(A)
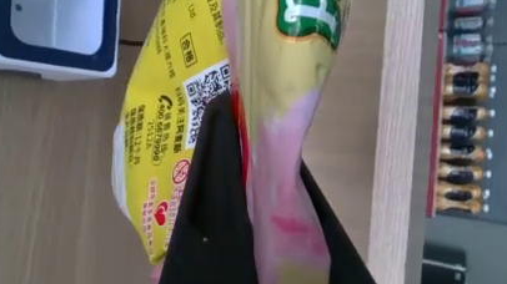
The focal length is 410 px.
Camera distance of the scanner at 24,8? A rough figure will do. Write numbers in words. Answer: nine inches
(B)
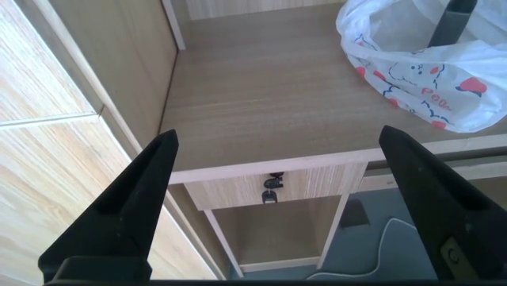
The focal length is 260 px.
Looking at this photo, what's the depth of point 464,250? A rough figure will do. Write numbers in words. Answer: three inches
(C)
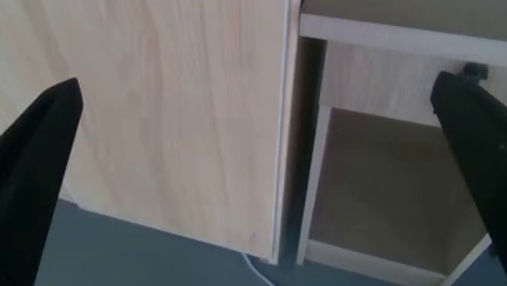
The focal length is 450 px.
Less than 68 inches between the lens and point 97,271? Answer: yes
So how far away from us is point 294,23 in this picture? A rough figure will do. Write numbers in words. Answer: eighteen inches
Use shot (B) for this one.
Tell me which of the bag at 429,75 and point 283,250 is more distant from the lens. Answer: point 283,250
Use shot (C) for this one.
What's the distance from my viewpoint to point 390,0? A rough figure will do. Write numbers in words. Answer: eighteen inches
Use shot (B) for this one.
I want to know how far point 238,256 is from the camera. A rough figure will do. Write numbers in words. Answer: thirty-two inches
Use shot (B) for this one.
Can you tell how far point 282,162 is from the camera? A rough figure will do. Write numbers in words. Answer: fourteen inches
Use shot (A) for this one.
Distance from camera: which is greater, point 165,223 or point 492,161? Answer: point 492,161
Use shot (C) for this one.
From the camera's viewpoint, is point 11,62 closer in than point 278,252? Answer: yes
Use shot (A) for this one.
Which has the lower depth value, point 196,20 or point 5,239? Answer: point 196,20
